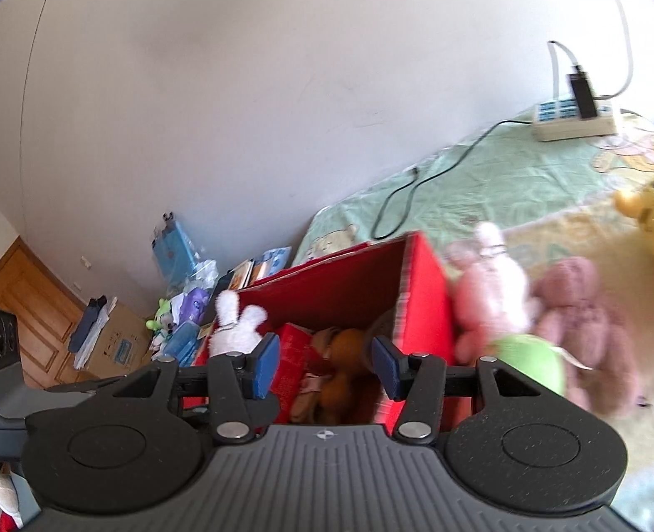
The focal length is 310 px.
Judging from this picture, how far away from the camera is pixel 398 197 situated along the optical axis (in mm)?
571

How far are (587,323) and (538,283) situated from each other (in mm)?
71

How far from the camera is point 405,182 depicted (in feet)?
1.942

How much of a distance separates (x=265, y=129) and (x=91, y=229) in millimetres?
1061

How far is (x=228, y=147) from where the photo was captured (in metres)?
0.699

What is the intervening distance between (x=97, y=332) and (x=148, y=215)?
0.566 m

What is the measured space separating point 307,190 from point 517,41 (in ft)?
1.956

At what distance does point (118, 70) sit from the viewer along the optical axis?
0.562m

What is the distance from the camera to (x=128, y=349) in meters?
1.114

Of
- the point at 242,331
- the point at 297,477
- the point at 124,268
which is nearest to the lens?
the point at 297,477

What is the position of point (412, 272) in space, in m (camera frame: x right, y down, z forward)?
(0.062, 0.004, 0.220)

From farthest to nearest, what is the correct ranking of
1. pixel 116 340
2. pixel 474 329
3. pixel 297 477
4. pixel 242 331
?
1. pixel 116 340
2. pixel 242 331
3. pixel 474 329
4. pixel 297 477

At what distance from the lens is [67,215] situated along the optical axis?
1.088 m

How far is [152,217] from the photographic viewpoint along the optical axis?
954mm

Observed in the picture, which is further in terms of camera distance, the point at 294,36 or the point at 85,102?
the point at 85,102

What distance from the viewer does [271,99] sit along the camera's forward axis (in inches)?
23.29

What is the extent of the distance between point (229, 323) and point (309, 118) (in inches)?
18.43

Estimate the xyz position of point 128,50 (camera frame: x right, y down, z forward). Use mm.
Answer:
(-506, -546, 517)

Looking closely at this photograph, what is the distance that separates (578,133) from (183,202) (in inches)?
39.07

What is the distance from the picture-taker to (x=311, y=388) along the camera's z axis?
32.9 cm

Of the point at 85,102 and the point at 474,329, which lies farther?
the point at 85,102

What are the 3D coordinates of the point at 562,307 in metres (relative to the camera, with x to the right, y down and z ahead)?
(0.196, 0.035, 0.200)

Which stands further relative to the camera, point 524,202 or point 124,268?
point 124,268
